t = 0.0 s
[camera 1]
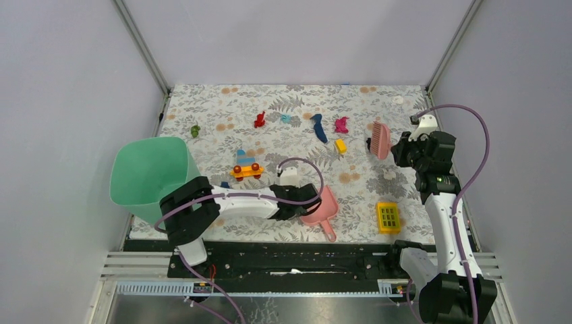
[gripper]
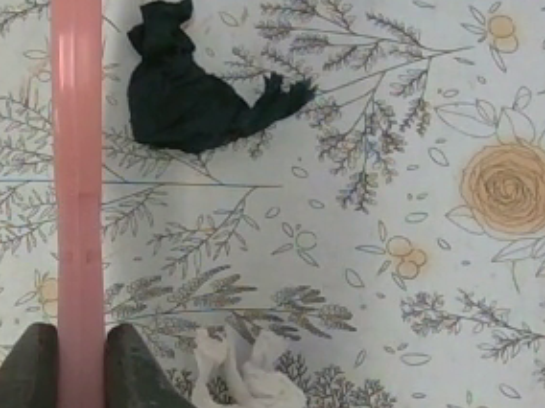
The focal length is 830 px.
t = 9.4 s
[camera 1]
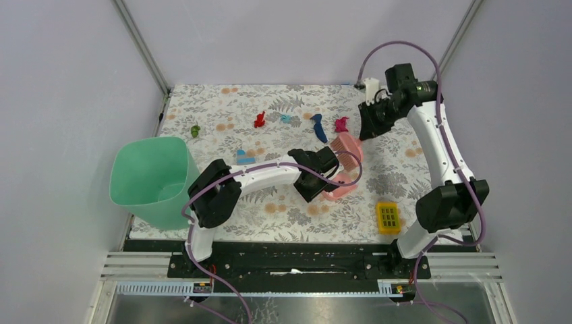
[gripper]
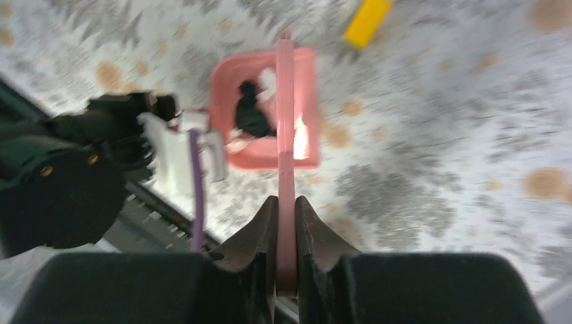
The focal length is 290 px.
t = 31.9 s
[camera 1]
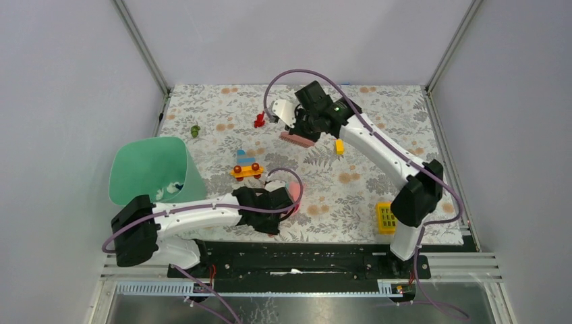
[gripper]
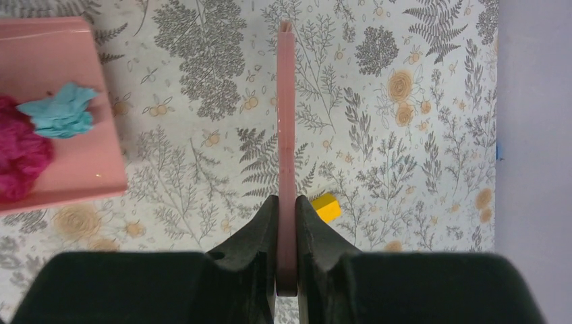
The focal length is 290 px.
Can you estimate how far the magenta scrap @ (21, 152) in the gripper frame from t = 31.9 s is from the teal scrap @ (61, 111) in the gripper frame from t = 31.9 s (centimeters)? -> 4.5 centimetres
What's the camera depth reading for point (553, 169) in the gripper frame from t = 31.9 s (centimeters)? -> 42.9 centimetres
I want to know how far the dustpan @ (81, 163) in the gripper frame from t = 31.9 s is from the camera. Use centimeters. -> 26.6 centimetres
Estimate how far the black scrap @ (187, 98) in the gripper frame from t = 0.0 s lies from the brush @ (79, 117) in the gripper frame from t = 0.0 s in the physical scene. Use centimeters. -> 20.5 centimetres
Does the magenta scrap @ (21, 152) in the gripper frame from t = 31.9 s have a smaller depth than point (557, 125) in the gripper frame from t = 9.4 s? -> yes
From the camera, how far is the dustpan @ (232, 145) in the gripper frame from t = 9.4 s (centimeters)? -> 39.8 centimetres
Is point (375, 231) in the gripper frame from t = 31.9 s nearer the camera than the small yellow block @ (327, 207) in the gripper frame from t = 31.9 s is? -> no
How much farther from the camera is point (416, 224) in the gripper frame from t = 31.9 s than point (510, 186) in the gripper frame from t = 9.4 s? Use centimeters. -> 13.8 centimetres
